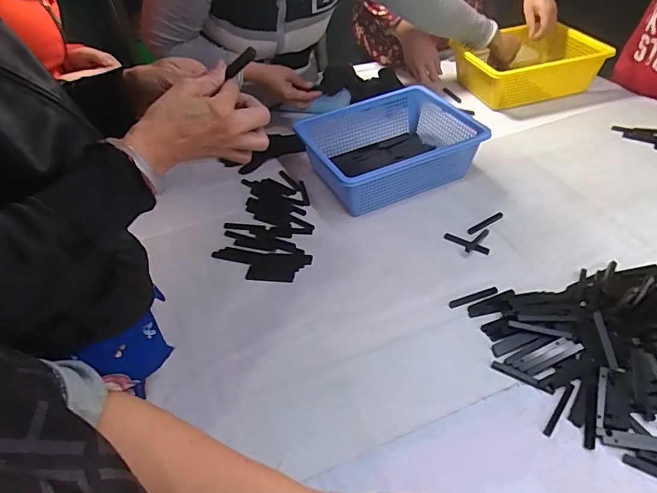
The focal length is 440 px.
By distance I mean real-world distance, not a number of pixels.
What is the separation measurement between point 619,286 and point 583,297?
5.7cm

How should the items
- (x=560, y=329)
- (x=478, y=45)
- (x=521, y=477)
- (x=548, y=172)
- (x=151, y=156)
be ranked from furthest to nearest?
1. (x=478, y=45)
2. (x=548, y=172)
3. (x=560, y=329)
4. (x=521, y=477)
5. (x=151, y=156)

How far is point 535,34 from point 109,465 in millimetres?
1336

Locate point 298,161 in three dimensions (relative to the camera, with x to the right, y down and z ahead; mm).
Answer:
(-64, -184, 956)

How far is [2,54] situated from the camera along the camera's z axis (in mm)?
402

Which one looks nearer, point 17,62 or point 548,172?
point 17,62

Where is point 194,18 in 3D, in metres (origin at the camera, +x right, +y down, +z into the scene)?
(-0.261, -0.444, 0.860)

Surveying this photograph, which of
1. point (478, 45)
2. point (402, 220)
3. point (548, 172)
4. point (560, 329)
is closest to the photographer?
point (560, 329)

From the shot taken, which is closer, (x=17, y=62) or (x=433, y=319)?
(x=17, y=62)

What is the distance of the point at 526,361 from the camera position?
0.56 metres

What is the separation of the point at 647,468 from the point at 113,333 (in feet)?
1.95

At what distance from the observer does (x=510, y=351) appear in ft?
1.90

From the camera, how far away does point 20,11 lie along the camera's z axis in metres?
0.66

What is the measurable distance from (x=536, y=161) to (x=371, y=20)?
0.74 meters

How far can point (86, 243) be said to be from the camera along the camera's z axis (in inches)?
13.54

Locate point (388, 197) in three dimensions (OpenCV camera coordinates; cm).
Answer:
(11.2, -9.2, 81.7)

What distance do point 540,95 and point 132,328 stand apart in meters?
1.06

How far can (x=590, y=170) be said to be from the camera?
0.87m

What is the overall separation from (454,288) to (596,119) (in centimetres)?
65.7

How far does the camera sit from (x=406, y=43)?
1167 mm

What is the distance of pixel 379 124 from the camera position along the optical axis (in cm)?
99.2

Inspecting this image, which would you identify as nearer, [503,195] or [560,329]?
[560,329]

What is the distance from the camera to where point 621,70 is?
3.783 feet
